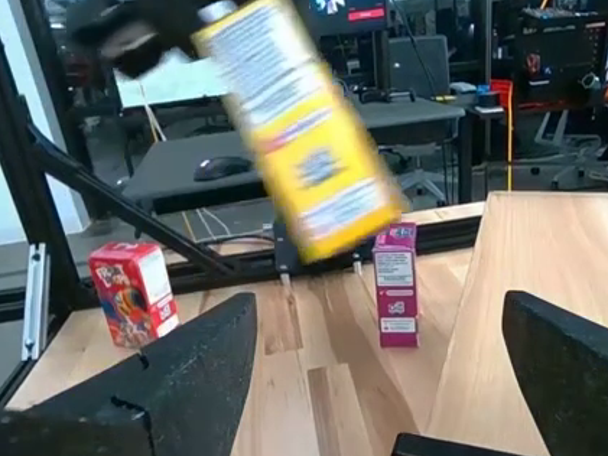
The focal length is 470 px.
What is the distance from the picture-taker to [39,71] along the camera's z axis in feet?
11.088

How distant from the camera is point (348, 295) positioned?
2.081 feet

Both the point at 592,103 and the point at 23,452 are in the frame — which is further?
the point at 592,103

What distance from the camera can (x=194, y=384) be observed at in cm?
7.2

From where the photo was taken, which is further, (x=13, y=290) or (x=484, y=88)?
(x=484, y=88)

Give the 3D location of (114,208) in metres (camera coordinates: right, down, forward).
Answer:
(-0.260, -0.027, 0.670)

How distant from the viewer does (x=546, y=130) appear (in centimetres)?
271.0

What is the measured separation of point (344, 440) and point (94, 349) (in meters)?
0.354

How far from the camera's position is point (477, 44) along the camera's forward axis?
3319mm

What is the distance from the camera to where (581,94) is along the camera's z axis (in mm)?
2258

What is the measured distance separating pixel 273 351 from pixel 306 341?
0.131 ft

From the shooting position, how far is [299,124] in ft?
0.685

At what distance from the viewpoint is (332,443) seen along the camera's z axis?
40.5 centimetres

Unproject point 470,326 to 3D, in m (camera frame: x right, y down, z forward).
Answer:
(0.104, 0.062, 0.286)

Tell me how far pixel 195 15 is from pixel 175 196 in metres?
0.811

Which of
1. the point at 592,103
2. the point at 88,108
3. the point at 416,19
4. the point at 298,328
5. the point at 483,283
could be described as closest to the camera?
the point at 483,283

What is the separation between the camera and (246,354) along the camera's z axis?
0.317ft

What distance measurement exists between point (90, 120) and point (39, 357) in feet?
11.176

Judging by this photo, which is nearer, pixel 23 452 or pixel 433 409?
pixel 23 452

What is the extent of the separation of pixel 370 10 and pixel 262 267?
0.687m

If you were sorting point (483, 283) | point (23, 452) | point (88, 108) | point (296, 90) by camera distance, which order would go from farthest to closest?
point (88, 108) > point (483, 283) > point (296, 90) > point (23, 452)

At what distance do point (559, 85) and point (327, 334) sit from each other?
2257 millimetres

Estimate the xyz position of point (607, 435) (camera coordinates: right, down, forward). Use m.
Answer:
(0.046, 0.032, 0.067)
